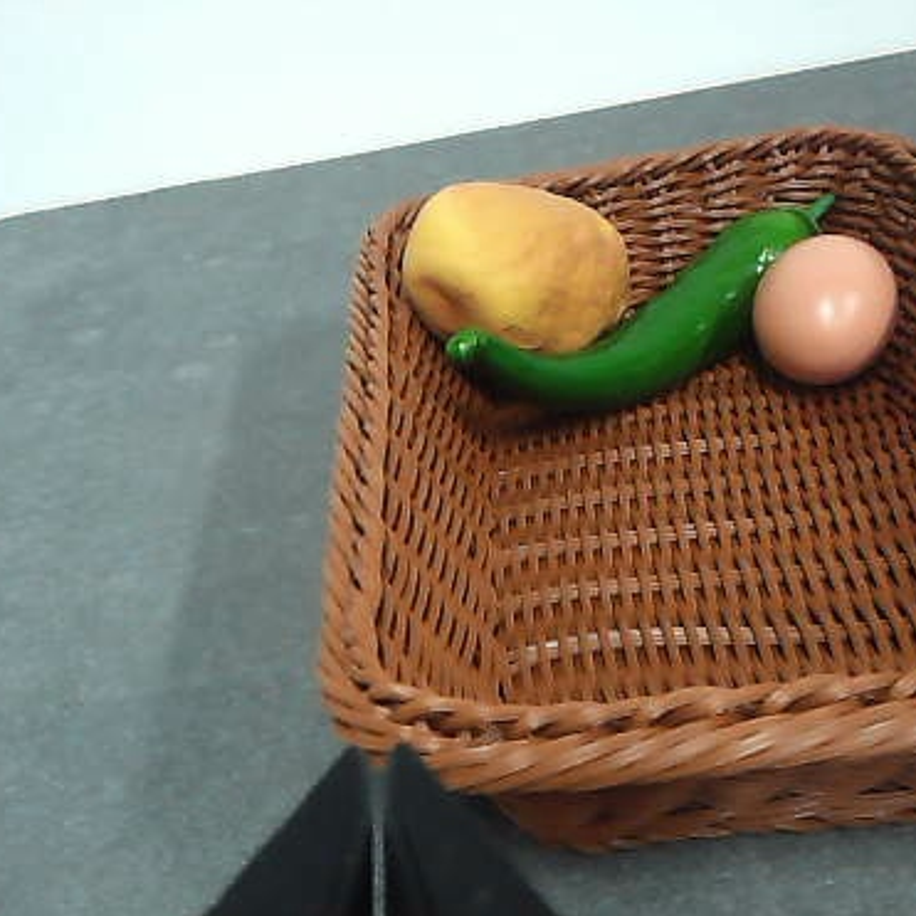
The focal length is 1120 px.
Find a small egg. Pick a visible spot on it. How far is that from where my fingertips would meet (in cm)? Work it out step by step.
Where the fingertips would meet: at (388, 779), depth ≈ 12.3 cm
Small egg: at (830, 297), depth ≈ 34.5 cm
Forward = object depth − fingertip depth = 34.5 − 12.3 = 22.2 cm
Right of the fingertips ≈ 13.7 cm
Down from the fingertips ≈ -9.5 cm
Straight-line distance = √(forward² + right² + down²) = √(22.2² + 13.7² + (-9.5)²) = 27.8 cm
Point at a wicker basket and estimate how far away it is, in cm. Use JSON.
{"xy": [746, 601], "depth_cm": 29.3}
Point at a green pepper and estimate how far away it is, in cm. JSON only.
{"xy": [692, 324], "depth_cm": 37.1}
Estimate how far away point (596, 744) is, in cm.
19.3
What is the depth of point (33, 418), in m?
0.473
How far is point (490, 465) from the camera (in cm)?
36.2
